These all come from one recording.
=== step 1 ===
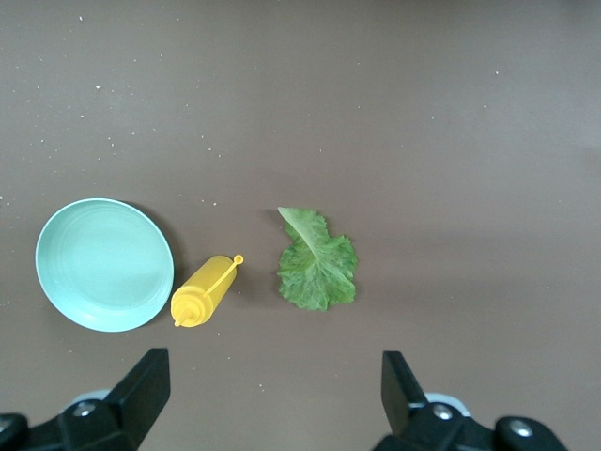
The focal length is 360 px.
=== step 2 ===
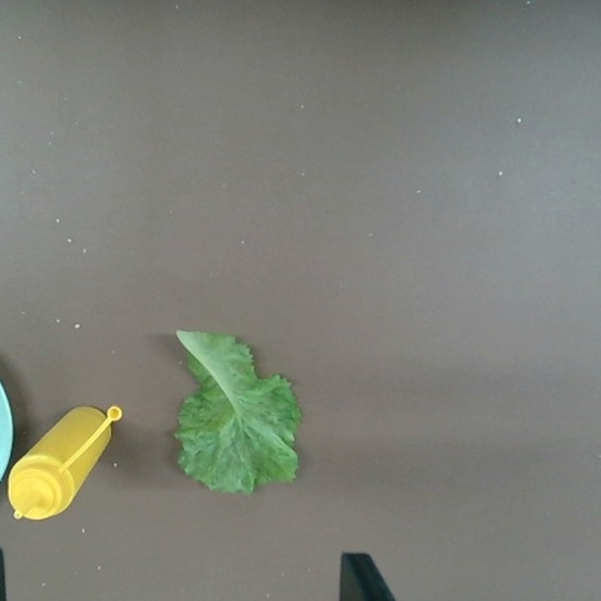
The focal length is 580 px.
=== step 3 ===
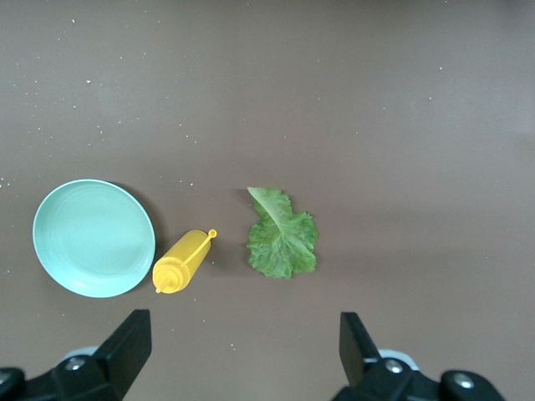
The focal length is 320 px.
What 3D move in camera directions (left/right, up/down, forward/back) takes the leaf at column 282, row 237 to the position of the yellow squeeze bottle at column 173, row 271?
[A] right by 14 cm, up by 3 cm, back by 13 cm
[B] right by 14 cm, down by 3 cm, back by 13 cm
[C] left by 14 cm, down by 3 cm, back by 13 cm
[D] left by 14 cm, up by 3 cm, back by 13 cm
C
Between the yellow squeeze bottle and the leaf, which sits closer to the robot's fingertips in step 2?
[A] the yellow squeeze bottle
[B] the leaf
A
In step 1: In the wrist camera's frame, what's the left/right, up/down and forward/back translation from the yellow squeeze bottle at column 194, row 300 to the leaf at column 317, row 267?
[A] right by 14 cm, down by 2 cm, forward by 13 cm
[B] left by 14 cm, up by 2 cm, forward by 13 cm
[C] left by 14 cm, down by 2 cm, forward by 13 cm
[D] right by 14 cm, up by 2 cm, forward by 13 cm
D
